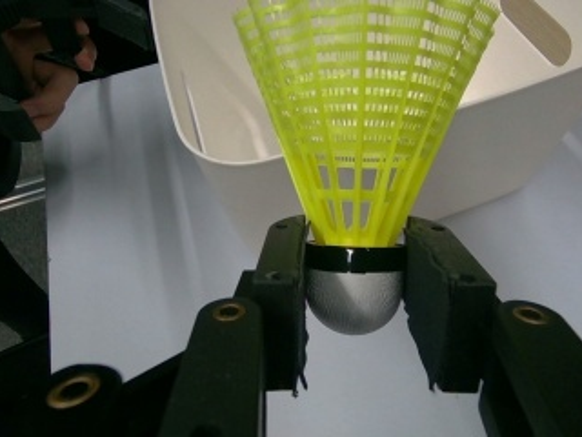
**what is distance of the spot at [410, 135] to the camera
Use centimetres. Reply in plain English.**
The distance from the camera to the spot at [410, 135] is 8 cm.

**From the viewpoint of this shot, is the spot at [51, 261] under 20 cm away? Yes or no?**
No.

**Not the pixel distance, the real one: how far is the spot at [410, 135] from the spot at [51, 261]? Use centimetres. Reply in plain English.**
Between the spot at [410, 135] and the spot at [51, 261], the distance is 34 cm.

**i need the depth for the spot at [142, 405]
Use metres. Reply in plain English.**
From where the picture was taken, the spot at [142, 405] is about 0.06 m away.

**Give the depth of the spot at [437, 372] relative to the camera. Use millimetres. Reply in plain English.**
The distance from the camera to the spot at [437, 372] is 75 mm.

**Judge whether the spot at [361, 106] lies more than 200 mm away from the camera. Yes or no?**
No.

